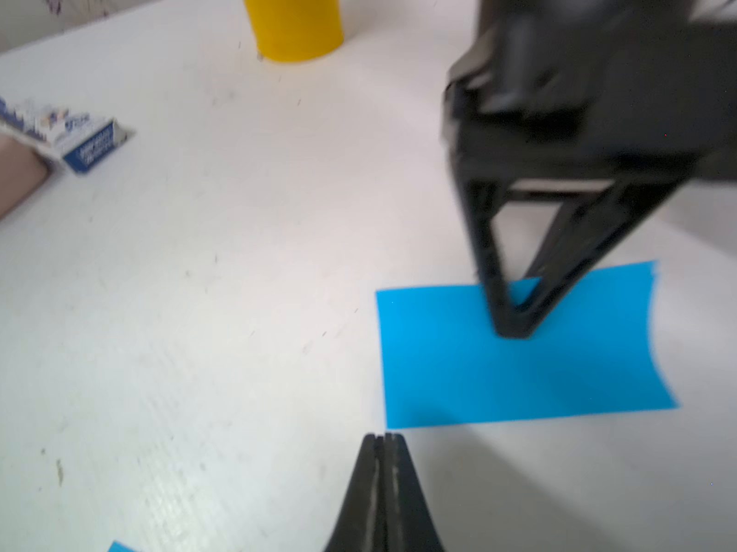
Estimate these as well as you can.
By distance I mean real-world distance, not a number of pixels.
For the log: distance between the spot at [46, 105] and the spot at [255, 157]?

~7.4 inches

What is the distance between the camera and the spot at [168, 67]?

~12.5 inches

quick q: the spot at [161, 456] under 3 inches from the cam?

nope

